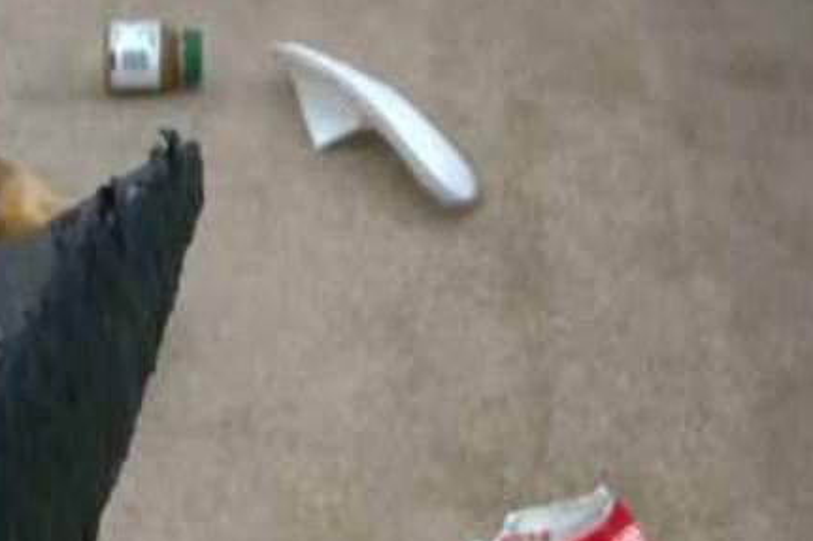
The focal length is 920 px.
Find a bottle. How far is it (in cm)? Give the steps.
Pixel: (148, 55)
Edge pixels: (104, 56), (202, 56)
Size in the image = 202 − 104 = 98 px
Real size ≈ 9.2 cm
Depth = focal length × real size / size in the image = 920 × 9.2 / 98 = 86.4 cm
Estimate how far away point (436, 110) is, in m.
0.989
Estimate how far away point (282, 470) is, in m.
0.624
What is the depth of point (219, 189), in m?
0.833
